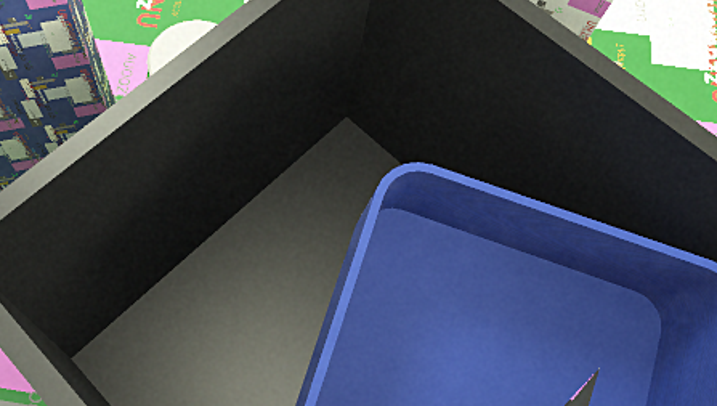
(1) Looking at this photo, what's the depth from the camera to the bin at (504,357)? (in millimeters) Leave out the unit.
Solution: 433
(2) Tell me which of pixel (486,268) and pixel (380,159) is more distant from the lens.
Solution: pixel (380,159)
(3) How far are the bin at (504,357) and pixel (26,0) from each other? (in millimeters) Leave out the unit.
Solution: 316
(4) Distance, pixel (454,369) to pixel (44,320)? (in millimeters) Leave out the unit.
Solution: 236
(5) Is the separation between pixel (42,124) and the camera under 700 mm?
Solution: yes
